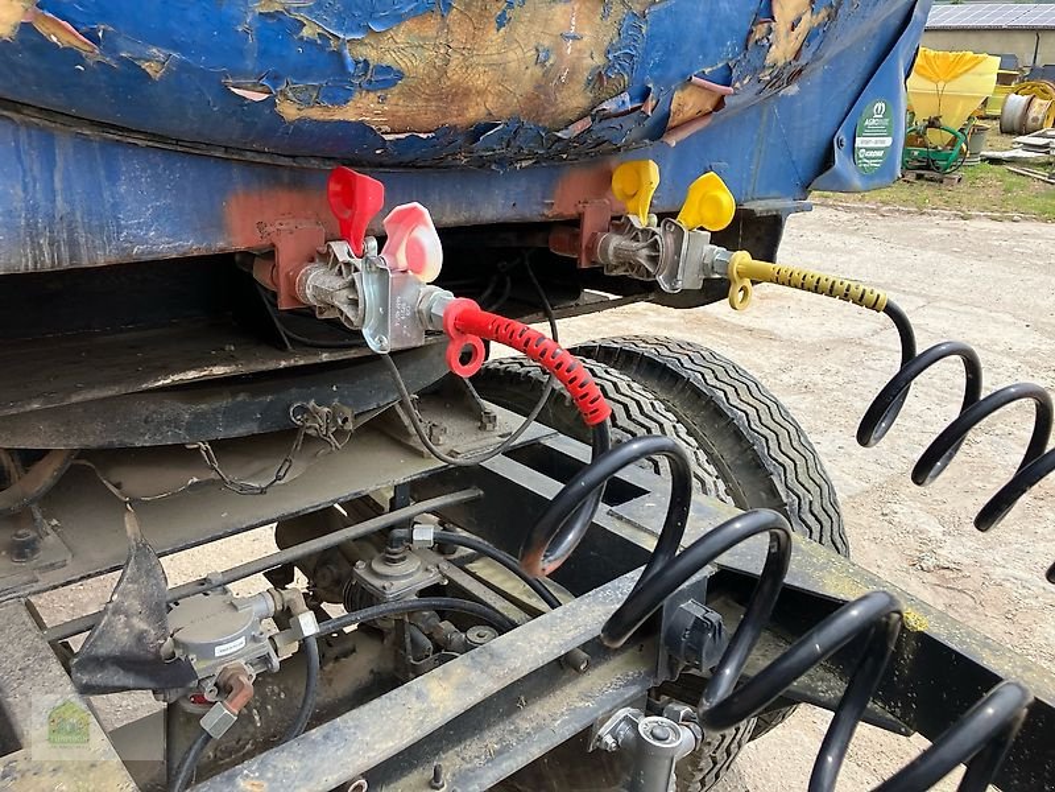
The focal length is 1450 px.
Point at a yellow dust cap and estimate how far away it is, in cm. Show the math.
Position in the image: (636, 186)
Opposite edges: (636, 160), (641, 222)
Size in pixels = sqrt((641 - 636)^2 + (222 - 160)^2) = 62 px
True size ≈ 8.3 cm
Depth = focal length * true size / size in pixels = 1450 * 8.3 / 62 = 194.1 cm
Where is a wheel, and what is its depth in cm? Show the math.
Position in the image: (735, 438)
Opposite edges: (644, 335), (842, 553)
Size in pixels = sqrt((842 - 644)^2 + (553 - 335)^2) = 294 px
True size ≈ 50.5 cm
Depth = focal length * true size / size in pixels = 1450 * 50.5 / 294 = 249.1 cm
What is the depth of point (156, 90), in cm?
148.7
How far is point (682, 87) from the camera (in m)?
1.789
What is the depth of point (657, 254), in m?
1.968
